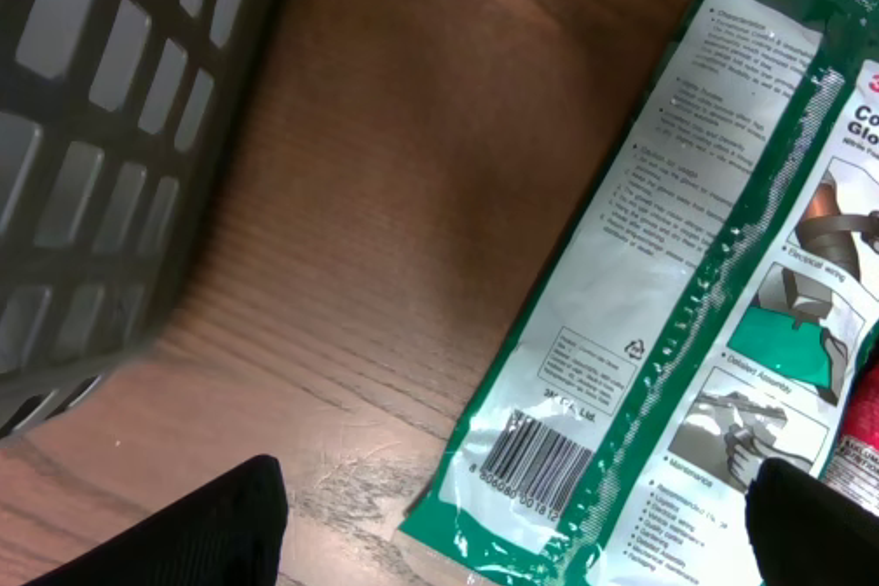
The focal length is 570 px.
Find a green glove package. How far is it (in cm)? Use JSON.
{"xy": [832, 96], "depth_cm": 22.7}
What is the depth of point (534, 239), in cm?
24.0
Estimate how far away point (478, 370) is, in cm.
23.8
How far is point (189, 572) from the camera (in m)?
0.072
